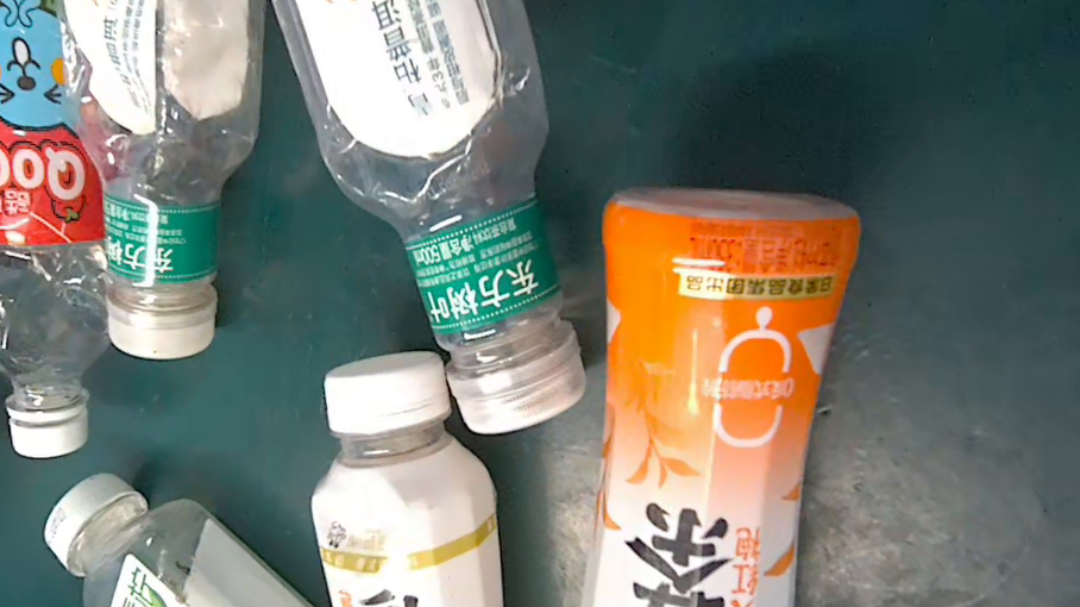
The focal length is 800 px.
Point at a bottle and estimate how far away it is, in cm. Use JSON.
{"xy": [406, 499], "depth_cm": 24.4}
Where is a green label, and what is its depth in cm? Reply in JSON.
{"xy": [477, 266], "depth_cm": 22.3}
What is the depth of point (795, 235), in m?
0.17
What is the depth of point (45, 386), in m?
0.34
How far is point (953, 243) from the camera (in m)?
0.20
